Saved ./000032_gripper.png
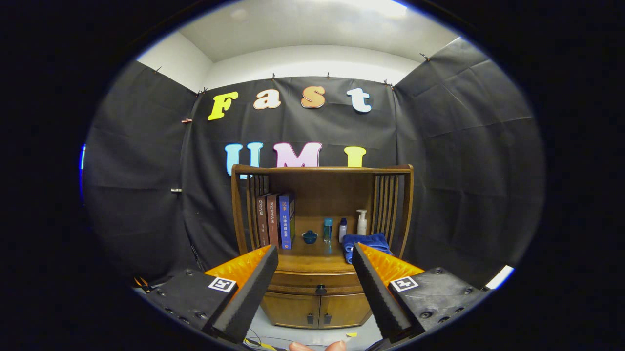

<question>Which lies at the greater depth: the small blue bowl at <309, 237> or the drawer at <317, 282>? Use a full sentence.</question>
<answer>As for the small blue bowl at <309, 237> and the drawer at <317, 282>, the farther away is the small blue bowl.</answer>
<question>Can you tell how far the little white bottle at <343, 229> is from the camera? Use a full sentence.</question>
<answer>The z-distance from the camera to the little white bottle at <343, 229> is 74.3 cm.</answer>
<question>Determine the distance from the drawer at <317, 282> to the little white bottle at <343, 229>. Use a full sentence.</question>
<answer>Going straight from the drawer at <317, 282> to the little white bottle at <343, 229> covers 34.7 cm.</answer>
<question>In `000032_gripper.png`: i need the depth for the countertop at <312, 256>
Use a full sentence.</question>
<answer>By my estimate, the countertop at <312, 256> is 58.5 cm from the camera.</answer>
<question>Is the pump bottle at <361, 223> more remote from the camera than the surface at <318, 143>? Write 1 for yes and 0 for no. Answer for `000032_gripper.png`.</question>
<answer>0</answer>
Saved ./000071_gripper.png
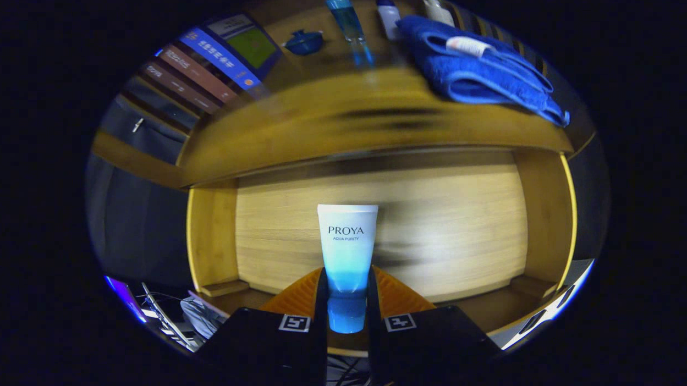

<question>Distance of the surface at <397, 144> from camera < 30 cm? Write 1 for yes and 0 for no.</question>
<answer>1</answer>
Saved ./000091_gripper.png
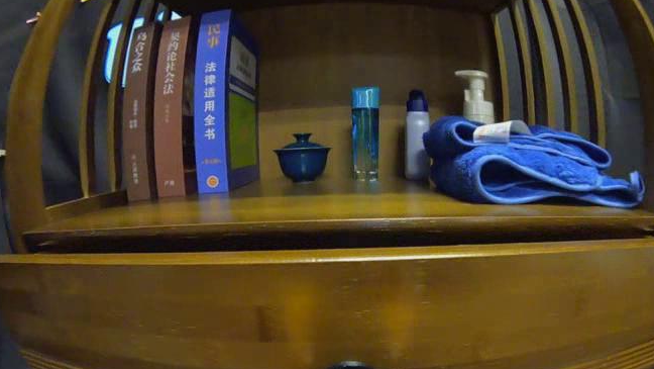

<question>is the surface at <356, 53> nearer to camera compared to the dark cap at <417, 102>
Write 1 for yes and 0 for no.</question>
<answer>0</answer>
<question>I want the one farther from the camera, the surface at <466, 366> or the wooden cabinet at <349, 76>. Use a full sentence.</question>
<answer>Comparing the surface at <466, 366> with the wooden cabinet at <349, 76>, the object at greater depth is the wooden cabinet at <349, 76>.</answer>
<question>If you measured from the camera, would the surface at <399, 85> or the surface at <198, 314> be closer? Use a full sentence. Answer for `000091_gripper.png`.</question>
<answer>Weighing the surface at <399, 85> against the surface at <198, 314> for camera distance, the nearer is the surface at <198, 314>.</answer>
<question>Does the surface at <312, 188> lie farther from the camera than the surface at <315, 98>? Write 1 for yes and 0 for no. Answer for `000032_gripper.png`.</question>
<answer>0</answer>
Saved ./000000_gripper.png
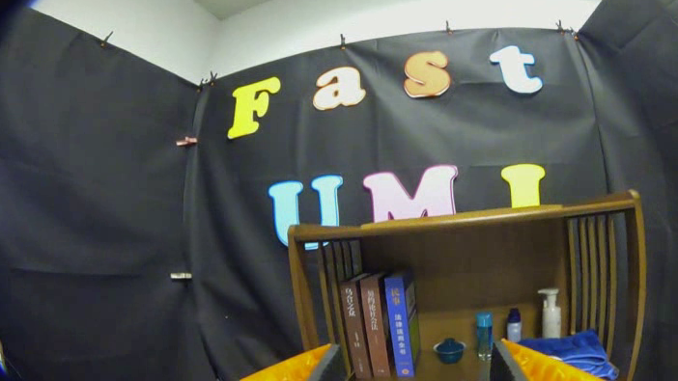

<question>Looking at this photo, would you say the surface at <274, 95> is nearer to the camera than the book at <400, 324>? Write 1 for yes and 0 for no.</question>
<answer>0</answer>
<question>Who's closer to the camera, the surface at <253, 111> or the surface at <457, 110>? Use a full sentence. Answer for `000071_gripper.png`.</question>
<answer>In the depth comparison of the surface at <253, 111> and the surface at <457, 110>, the closer one is the surface at <457, 110>.</answer>
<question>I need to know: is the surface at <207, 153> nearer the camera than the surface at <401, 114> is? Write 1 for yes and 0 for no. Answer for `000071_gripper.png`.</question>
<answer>0</answer>
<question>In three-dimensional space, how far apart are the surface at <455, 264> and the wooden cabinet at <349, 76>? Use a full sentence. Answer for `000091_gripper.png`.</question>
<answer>The surface at <455, 264> and the wooden cabinet at <349, 76> are 49.5 cm apart.</answer>
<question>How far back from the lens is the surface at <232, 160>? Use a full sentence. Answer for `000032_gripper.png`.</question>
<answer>The surface at <232, 160> lies at roughly 115.9 cm from the camera.</answer>
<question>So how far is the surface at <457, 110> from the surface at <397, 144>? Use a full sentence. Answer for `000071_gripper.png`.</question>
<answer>Measured point to point, the surface at <457, 110> and the surface at <397, 144> are 6.8 cm apart.</answer>
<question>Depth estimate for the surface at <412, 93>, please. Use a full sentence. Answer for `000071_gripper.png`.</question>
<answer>Relative to the camera, the surface at <412, 93> sits at a depth of 12.3 cm.</answer>
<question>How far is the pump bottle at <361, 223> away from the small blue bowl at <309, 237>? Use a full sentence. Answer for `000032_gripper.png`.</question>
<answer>Going straight from the pump bottle at <361, 223> to the small blue bowl at <309, 237> covers 26.6 cm.</answer>
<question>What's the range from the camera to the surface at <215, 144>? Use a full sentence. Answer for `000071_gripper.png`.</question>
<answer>The z-distance from the camera to the surface at <215, 144> is 18.3 cm.</answer>
